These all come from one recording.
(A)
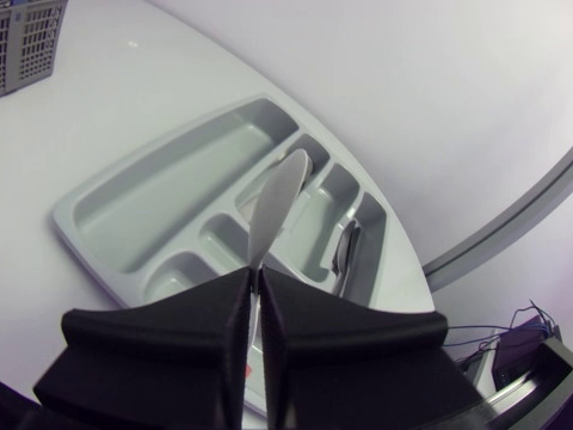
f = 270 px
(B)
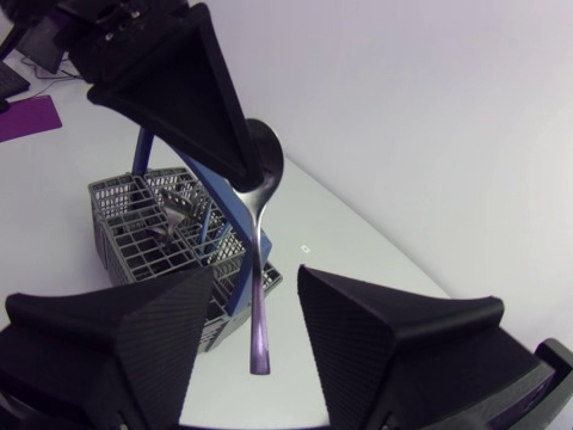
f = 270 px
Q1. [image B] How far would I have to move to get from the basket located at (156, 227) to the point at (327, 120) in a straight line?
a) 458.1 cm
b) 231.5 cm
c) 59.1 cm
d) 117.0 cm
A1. c)

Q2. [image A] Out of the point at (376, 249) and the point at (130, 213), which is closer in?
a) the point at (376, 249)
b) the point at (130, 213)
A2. b)

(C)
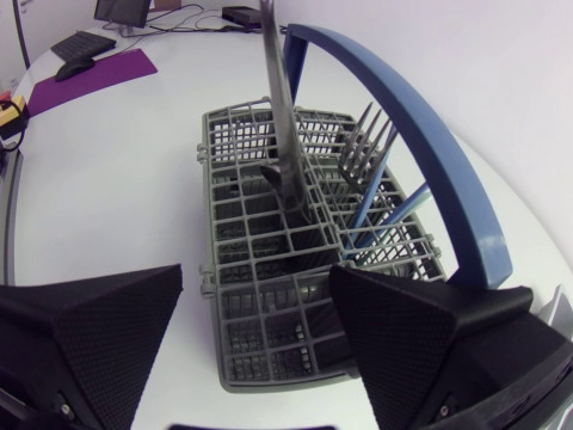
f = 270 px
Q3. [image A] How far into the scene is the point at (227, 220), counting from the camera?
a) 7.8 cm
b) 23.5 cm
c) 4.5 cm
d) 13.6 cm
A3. b)

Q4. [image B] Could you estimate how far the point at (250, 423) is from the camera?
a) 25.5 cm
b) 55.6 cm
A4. a)

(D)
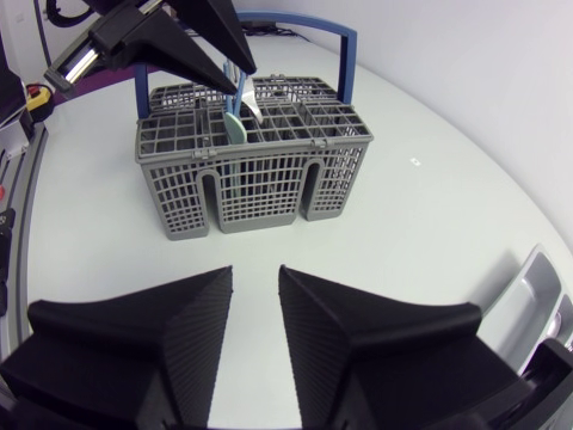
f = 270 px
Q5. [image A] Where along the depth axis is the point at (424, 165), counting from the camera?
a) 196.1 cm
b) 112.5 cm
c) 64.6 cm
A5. c)

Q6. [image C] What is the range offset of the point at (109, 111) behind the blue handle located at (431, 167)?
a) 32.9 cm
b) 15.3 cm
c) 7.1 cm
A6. a)

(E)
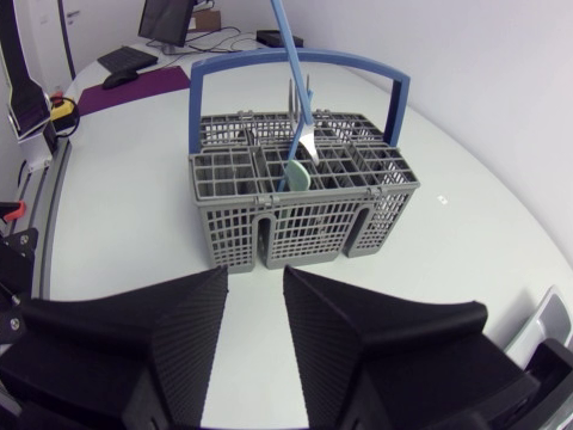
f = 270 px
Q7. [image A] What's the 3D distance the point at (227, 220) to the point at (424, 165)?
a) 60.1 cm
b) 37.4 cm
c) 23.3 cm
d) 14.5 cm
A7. a)

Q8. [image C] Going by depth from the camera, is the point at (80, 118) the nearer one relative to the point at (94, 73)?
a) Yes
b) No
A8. a)

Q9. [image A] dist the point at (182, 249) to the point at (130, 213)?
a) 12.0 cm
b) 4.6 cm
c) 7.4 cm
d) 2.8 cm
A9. c)

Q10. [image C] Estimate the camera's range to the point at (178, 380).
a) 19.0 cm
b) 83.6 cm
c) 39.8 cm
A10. a)

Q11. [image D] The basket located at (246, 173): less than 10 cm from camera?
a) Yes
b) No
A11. b)

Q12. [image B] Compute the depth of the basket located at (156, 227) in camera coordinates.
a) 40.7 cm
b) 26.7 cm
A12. b)

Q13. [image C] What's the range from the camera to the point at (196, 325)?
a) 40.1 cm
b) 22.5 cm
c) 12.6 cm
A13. b)

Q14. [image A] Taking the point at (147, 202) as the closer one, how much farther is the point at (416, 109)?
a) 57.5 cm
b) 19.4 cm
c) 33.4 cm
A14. c)

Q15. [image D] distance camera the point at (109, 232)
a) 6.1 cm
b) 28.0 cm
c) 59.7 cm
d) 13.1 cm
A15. b)

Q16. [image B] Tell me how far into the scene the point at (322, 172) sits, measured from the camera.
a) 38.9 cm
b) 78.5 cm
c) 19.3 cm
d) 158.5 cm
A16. b)

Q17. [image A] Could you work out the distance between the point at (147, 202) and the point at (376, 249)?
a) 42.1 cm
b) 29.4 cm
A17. b)

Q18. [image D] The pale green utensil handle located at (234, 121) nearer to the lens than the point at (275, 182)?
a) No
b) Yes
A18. b)

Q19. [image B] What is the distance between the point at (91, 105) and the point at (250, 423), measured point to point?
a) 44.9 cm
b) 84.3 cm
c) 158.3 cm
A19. b)

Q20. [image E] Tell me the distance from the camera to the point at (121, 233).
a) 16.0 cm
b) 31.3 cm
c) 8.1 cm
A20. b)

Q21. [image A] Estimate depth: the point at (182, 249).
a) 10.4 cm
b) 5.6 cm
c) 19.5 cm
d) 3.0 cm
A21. c)

